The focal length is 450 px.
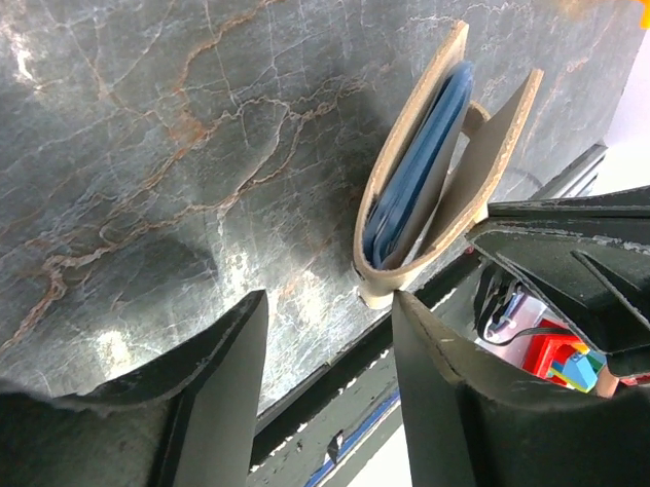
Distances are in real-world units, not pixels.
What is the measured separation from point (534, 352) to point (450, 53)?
2.583ft

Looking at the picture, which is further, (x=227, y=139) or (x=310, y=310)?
(x=310, y=310)

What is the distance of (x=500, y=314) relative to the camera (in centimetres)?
45.4

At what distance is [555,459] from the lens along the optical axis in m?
0.047

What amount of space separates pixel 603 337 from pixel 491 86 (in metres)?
0.147

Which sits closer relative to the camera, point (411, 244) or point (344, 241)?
point (411, 244)

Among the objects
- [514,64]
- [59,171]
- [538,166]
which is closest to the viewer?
[59,171]

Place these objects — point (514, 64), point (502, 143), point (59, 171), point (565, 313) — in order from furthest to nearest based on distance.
1. point (514, 64)
2. point (565, 313)
3. point (502, 143)
4. point (59, 171)

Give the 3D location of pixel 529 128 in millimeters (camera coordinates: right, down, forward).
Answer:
(153, -86, 328)

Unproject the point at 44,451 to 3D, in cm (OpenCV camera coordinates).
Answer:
(-2.5, 1.9, 4.0)

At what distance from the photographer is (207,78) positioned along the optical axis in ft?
0.381

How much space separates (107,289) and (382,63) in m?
0.123

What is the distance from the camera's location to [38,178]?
0.096 metres

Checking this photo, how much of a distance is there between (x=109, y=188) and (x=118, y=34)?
0.035 metres

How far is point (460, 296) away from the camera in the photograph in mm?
362

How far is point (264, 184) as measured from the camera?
0.147 m

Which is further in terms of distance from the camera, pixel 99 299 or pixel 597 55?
pixel 597 55

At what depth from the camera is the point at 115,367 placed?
0.131 metres

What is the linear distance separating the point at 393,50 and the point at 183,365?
139mm

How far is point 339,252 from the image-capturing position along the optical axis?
198mm

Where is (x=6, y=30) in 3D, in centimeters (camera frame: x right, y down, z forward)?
(-5.8, -3.9, 8.2)

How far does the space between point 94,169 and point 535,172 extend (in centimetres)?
37.5

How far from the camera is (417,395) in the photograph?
104 millimetres
